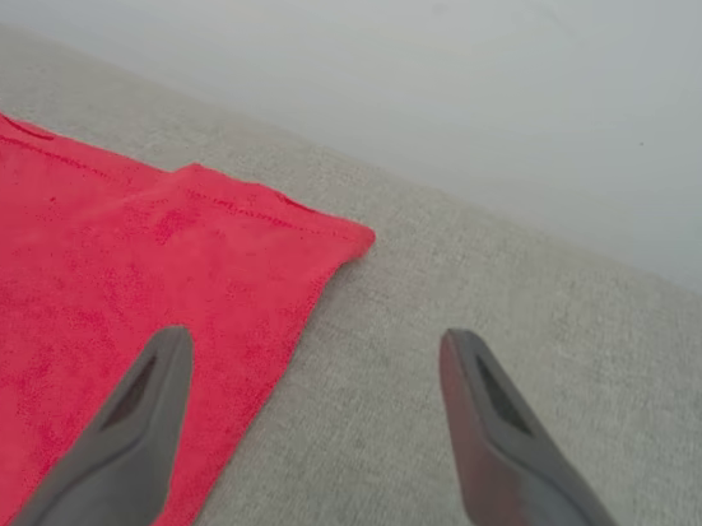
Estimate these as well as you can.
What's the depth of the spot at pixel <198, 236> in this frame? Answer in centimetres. The depth is 28.4 cm.
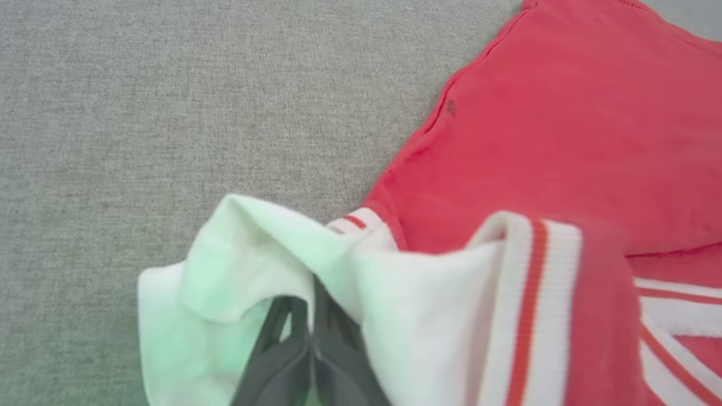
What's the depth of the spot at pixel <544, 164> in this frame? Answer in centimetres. The depth is 17.0 cm.
